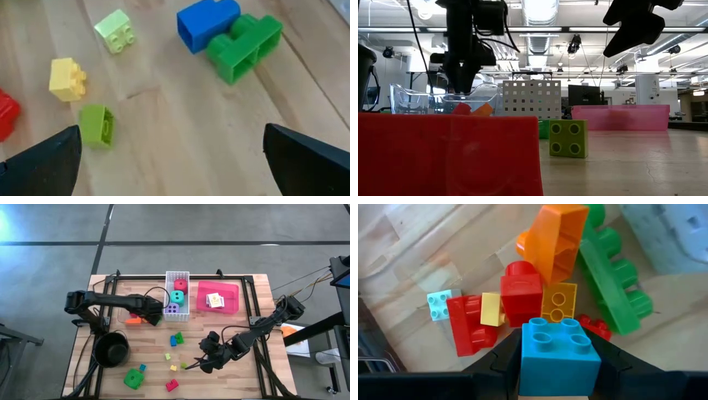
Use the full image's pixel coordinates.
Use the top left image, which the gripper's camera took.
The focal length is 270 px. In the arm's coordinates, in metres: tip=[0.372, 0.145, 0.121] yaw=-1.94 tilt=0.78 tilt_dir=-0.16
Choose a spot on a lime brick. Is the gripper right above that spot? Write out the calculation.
Lime brick: pixel (114, 32)
Where the gripper would land: (198, 176)
Gap right in the image: about -0.070 m
Gap up in the image: about 0.131 m
Image right, in the arm's axes = (cos(yaw), sin(yaw)) = (cos(-1.94), sin(-1.94)) = (-0.361, -0.933)
Image up, in the arm's axes = (-sin(yaw), cos(yaw)) = (0.933, -0.361)
Move = gap right * image right + gap up * image up = -0.070 * (-0.361, -0.933) + 0.131 * (0.933, -0.361) = (0.147, 0.018) m
Target = tip + move = (0.372, 0.145) + (0.147, 0.018) = (0.519, 0.163) m
Length of the move = sqrt(0.147^2 + 0.018^2) = 0.148 m
Lined up (within 0.02 m)? 0.148 >= 0.02, so no
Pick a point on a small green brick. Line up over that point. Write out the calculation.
Small green brick: pixel (97, 125)
Where the gripper would land: (198, 176)
Gap right in the image: about -0.079 m
Gap up in the image: about 0.038 m
Image right, in the arm's axes = (cos(yaw), sin(yaw)) = (cos(-1.94), sin(-1.94)) = (-0.361, -0.933)
Image up, in the arm's axes = (-sin(yaw), cos(yaw)) = (0.933, -0.361)
Move = gap right * image right + gap up * image up = -0.079 * (-0.361, -0.933) + 0.038 * (0.933, -0.361) = (0.064, 0.060) m
Target = tip + move = (0.372, 0.145) + (0.064, 0.060) = (0.436, 0.205) m
Length of the move = sqrt(0.064^2 + 0.060^2) = 0.088 m
Lined up before the move (within 0.02 m)? 0.088 >= 0.02, so no
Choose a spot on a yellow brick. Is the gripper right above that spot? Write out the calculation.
Yellow brick: pixel (67, 79)
Where the gripper would land: (198, 176)
Gap right in the image: about -0.111 m
Gap up in the image: about 0.082 m
Image right, in the arm's axes = (cos(yaw), sin(yaw)) = (cos(-1.94), sin(-1.94)) = (-0.361, -0.933)
Image up, in the arm's axes = (-sin(yaw), cos(yaw)) = (0.933, -0.361)
Move = gap right * image right + gap up * image up = -0.111 * (-0.361, -0.933) + 0.082 * (0.933, -0.361) = (0.117, 0.074) m
Target = tip + move = (0.372, 0.145) + (0.117, 0.074) = (0.489, 0.219) m
Length of the move = sqrt(0.117^2 + 0.074^2) = 0.138 m
Lined up (within 0.02 m)? 0.138 >= 0.02, so no
